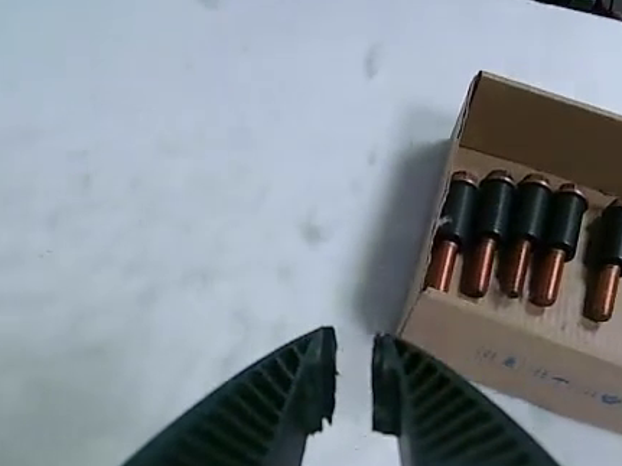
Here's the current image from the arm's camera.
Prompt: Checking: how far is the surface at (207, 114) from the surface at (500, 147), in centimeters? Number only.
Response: 16.0

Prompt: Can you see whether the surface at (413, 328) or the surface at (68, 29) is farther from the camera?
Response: surface at (68, 29)

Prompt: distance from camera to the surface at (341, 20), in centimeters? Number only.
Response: 41.6

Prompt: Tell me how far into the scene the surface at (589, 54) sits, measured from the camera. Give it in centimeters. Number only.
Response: 42.7

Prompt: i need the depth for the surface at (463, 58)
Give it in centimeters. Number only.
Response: 40.7

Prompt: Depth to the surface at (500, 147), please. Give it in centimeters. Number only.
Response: 35.4

